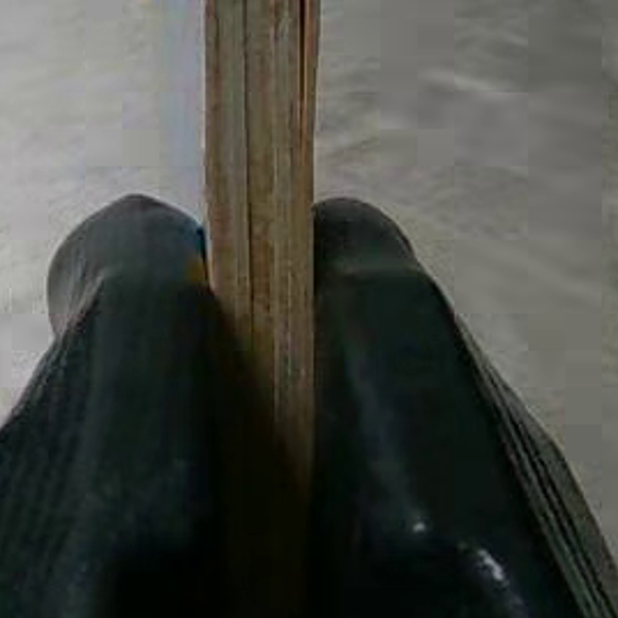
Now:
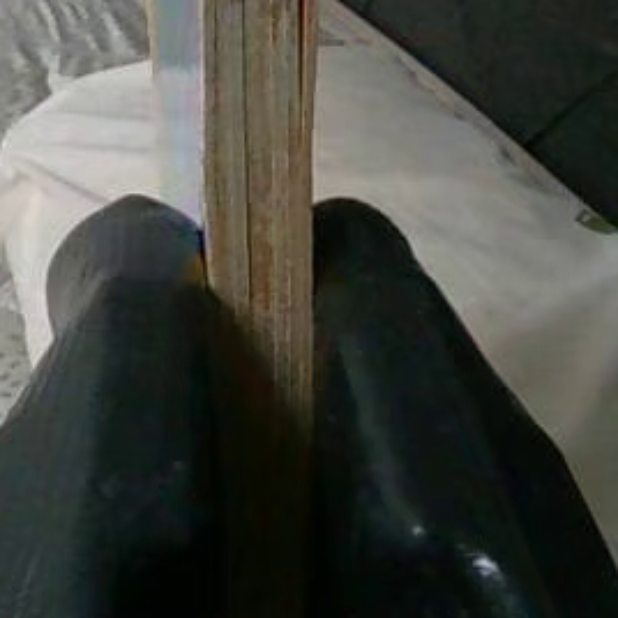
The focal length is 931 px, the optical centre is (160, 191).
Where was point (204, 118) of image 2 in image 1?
moved
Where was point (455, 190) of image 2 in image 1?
out of view
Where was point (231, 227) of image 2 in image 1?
moved
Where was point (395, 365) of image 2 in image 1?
on the gripper
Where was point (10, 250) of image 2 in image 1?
out of view
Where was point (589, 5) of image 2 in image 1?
out of view
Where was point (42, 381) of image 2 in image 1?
on the gripper
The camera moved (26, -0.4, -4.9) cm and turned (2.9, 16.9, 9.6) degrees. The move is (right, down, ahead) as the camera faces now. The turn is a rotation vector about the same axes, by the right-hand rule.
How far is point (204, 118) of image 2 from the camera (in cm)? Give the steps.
Same point in image 1: it moved, so can't triangulate
Depth: about 7.9 cm
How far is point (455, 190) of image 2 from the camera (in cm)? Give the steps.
Same point in image 1: out of view, so can't triangulate
Depth: about 48.5 cm
